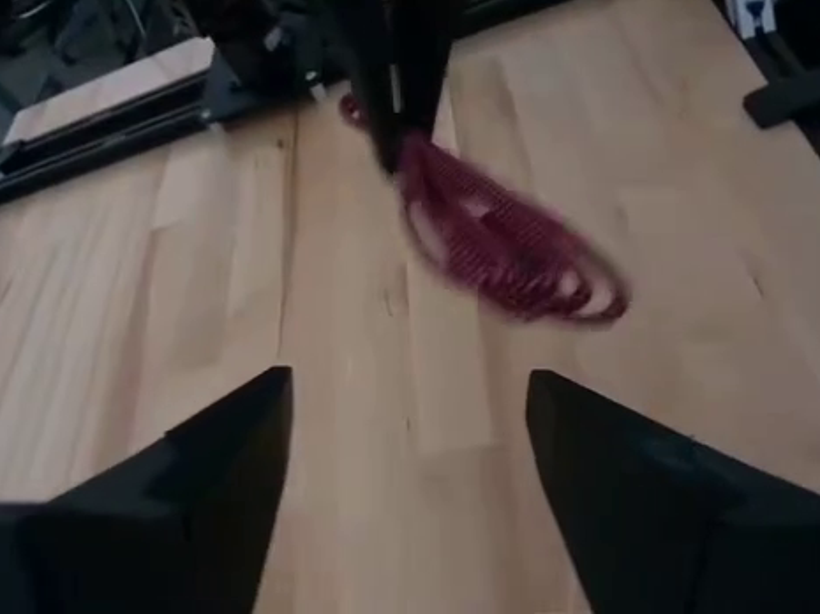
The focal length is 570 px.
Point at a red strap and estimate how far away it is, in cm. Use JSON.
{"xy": [496, 244], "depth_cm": 14.6}
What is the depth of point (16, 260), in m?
0.571
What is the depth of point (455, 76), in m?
0.470
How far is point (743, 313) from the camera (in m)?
0.289
